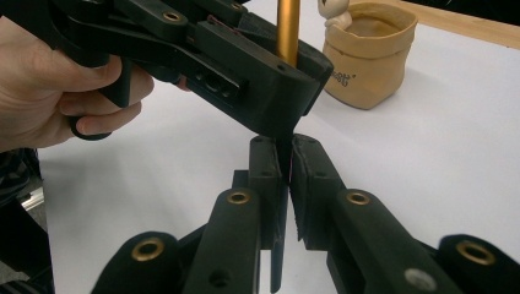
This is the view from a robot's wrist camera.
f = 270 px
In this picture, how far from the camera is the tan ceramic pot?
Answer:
around 226 mm
